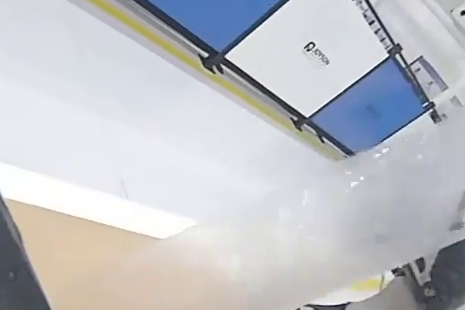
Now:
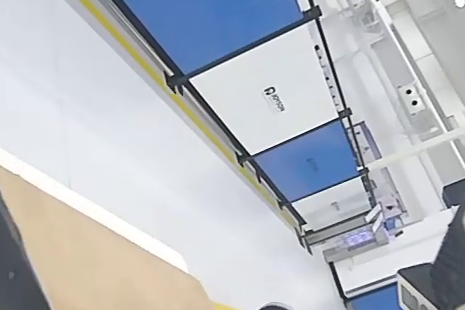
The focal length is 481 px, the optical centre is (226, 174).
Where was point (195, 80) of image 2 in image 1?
[231, 55]
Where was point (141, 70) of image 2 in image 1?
[174, 59]
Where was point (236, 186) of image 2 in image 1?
[299, 152]
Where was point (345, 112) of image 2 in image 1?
[395, 49]
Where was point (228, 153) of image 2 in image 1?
[283, 121]
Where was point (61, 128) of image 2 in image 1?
[104, 133]
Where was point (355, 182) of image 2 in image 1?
[424, 119]
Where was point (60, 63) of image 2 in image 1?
[90, 71]
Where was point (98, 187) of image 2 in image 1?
[154, 182]
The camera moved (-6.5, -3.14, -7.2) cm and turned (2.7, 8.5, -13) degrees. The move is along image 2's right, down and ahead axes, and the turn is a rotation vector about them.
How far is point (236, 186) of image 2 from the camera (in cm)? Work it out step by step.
In image 1: (299, 152)
Lens distortion: small
Corrected for the turn = (299, 152) rotated by (-2.7, -8.5, 13) degrees = (228, 183)
Shift in x = 228 - 236 = -8 px, too small to triangulate
Estimated depth ≈ 429.6 cm
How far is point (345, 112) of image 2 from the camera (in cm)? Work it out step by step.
In image 1: (395, 49)
Lens distortion: small
Corrected for the turn = (395, 49) rotated by (-2.7, -8.5, 13) degrees = (337, 109)
Shift in x = 337 - 345 = -8 px, too small to triangulate
Estimated depth ≈ 438.5 cm
